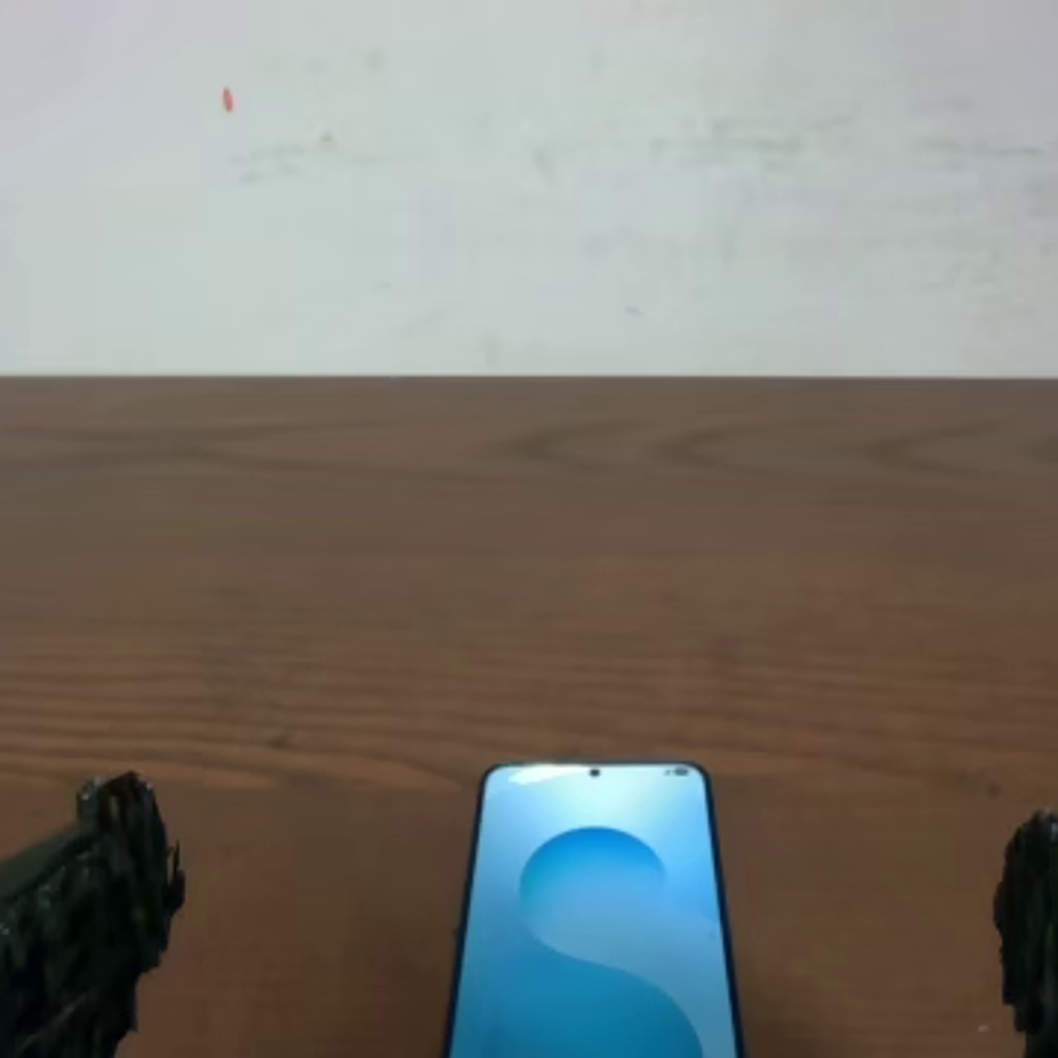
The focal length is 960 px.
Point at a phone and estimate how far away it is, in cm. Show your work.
Pixel: (595, 965)
Endpoints: (465, 909), (724, 909)
Size in pixels = 724 − 465 = 259 px
Real size ≈ 7.5 cm
Depth = focal length × real size / size in pixels = 960 × 7.5 / 259 = 27.8 cm
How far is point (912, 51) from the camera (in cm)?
52.4
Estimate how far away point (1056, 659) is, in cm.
37.9
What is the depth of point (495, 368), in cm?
62.2
